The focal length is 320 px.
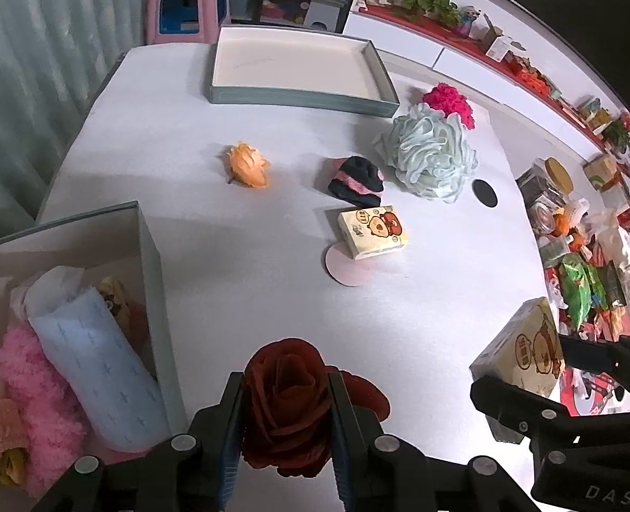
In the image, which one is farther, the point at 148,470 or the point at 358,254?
the point at 358,254

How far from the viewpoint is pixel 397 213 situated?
0.420 metres

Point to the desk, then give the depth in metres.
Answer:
[230,255], 0.339 metres

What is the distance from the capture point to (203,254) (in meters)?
0.332

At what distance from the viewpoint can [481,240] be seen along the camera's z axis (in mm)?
446

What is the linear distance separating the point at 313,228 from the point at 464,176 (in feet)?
0.682

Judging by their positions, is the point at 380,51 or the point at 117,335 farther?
the point at 380,51

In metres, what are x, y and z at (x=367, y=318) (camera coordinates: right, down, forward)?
(0.058, 0.067, 0.348)

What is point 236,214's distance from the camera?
36.1 centimetres

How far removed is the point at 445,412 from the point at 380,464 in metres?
0.320

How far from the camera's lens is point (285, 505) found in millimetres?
246

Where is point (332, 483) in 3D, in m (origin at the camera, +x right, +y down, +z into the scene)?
(0.022, 0.223, 0.266)

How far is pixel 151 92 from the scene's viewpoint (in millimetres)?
416

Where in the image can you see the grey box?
(157,276)

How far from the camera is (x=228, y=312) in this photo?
314 mm

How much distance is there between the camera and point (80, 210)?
315 mm

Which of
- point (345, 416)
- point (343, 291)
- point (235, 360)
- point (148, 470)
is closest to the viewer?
point (148, 470)

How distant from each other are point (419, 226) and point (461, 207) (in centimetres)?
10.1

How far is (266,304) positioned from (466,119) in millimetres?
476
